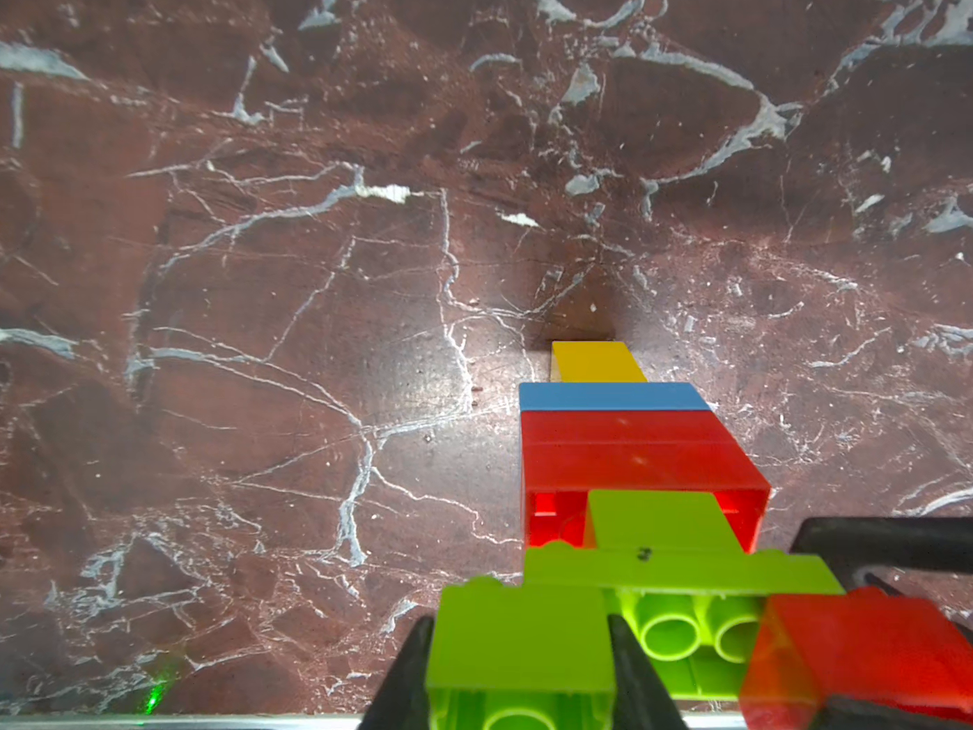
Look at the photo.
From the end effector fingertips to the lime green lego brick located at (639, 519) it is 3.6 cm.
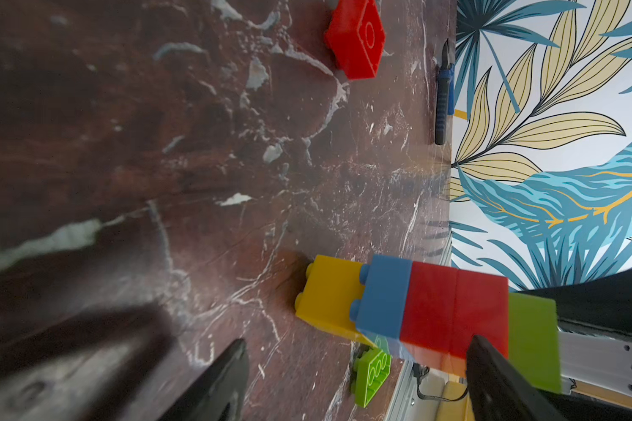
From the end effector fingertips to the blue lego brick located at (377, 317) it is 2.4 cm.
